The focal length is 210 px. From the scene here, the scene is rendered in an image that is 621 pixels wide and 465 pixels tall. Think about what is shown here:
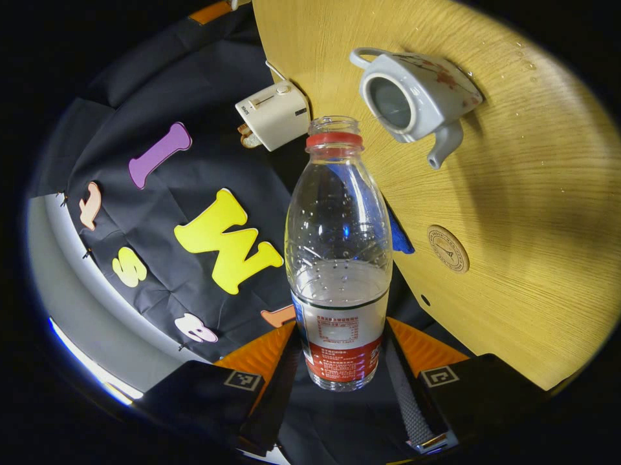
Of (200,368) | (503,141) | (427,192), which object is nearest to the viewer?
(200,368)

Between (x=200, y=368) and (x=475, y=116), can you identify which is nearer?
(x=200, y=368)

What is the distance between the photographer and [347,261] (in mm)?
90

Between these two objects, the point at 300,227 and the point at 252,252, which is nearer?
the point at 300,227

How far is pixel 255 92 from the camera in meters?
0.544

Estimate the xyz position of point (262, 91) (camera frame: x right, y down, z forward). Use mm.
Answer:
(-120, -342, 338)

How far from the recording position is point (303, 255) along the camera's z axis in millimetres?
95

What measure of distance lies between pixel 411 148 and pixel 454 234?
15.1cm

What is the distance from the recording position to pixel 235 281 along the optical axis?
664mm

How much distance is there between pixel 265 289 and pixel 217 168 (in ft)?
1.565

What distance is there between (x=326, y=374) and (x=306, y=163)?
58.4cm

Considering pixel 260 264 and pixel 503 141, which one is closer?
pixel 503 141

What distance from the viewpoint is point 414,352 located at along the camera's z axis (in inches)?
3.12

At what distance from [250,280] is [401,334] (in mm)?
646

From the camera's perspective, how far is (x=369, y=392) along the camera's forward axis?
61.9 centimetres

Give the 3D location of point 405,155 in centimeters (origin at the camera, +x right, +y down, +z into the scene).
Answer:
(12.8, -12.4, 24.6)

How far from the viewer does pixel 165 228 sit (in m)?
0.621

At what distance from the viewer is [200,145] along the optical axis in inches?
21.95

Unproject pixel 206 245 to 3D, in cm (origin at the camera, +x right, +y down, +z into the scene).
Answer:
(-35.2, 4.7, 63.3)

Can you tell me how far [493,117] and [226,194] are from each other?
64.3 cm

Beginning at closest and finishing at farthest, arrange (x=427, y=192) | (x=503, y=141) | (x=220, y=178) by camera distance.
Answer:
(x=503, y=141), (x=427, y=192), (x=220, y=178)

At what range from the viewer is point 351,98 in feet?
0.848

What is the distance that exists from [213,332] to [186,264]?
39.0cm
